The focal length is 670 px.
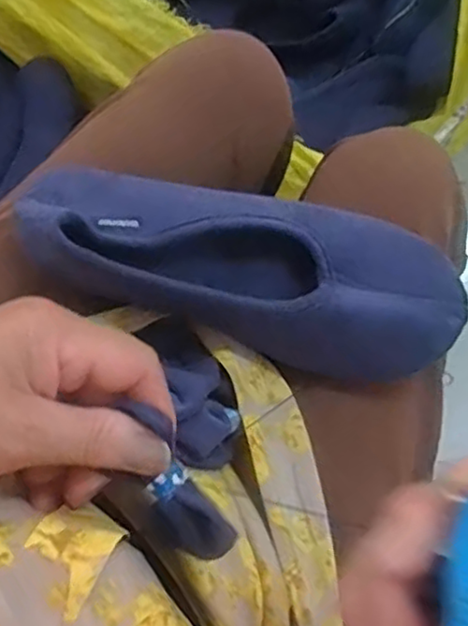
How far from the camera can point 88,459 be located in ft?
0.849

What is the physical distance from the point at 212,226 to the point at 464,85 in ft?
1.669

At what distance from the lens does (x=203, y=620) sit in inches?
12.15

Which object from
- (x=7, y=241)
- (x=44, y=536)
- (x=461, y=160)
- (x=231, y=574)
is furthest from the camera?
(x=461, y=160)

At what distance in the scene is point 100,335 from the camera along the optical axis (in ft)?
0.845

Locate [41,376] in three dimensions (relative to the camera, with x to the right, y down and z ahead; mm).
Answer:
(-73, 24, 252)

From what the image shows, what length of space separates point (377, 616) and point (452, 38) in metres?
0.758

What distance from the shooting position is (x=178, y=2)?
2.241 feet

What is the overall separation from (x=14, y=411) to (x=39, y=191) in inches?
6.54

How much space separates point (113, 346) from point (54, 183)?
0.150 m

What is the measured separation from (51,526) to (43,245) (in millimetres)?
151

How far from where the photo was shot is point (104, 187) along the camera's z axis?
1.232 feet

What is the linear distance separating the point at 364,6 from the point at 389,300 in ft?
2.107

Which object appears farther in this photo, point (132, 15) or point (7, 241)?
point (132, 15)

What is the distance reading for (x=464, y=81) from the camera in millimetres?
755

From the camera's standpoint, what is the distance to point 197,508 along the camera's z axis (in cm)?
27.2

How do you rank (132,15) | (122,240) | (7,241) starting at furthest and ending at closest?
(132,15)
(7,241)
(122,240)

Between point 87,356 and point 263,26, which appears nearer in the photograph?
point 87,356

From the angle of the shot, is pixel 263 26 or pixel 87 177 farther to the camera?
pixel 263 26

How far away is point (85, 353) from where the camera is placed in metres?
0.256

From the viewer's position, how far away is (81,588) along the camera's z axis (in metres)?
0.232

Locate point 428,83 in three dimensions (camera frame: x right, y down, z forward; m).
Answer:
(0.239, -0.282, 0.819)

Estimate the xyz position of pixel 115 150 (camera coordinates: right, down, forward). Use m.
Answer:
(-0.080, -0.109, 0.443)
